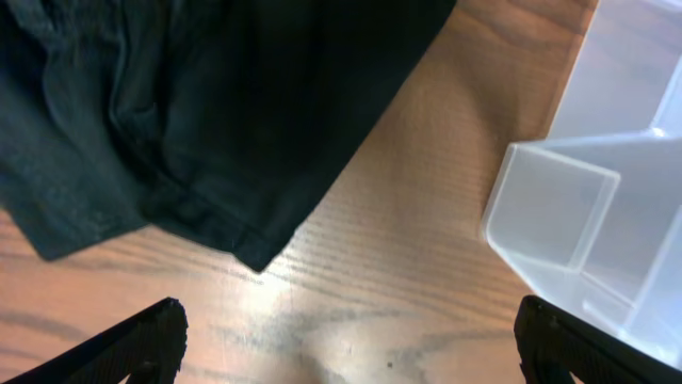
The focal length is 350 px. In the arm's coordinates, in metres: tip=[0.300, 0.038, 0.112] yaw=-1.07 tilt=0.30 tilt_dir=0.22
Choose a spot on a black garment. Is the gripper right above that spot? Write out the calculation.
Black garment: pixel (193, 108)
Spot straight below the gripper: (325, 213)
Offset right in the image: about -0.060 m
Offset up in the image: about 0.060 m
Image right, in the arm's axes = (cos(yaw), sin(yaw)) = (cos(-1.07), sin(-1.07)) = (0.480, -0.877)
Image up, in the arm's axes = (-sin(yaw), cos(yaw)) = (0.877, 0.480)
Move = offset right * image right + offset up * image up = -0.060 * (0.480, -0.877) + 0.060 * (0.877, 0.480) = (0.024, 0.081) m
Target = tip + move = (0.300, 0.038) + (0.024, 0.081) = (0.324, 0.119) m
Length of the move = sqrt(0.024^2 + 0.081^2) = 0.084 m
Lined up (within 0.02 m)? 0.084 >= 0.02, so no
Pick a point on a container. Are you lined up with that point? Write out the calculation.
Container: pixel (583, 218)
Spot straight below the gripper: (325, 213)
Offset right in the image: about 0.171 m
Offset up in the image: about -0.005 m
Image right, in the arm's axes = (cos(yaw), sin(yaw)) = (cos(-1.07), sin(-1.07)) = (0.480, -0.877)
Image up, in the arm's axes = (-sin(yaw), cos(yaw)) = (0.877, 0.480)
Move = offset right * image right + offset up * image up = 0.171 * (0.480, -0.877) + (-0.005) * (0.877, 0.480) = (0.078, -0.152) m
Target = tip + move = (0.300, 0.038) + (0.078, -0.152) = (0.378, -0.114) m
Length of the move = sqrt(0.078^2 + (-0.152)^2) = 0.171 m
Lined up (within 0.02 m)? 0.171 >= 0.02, so no
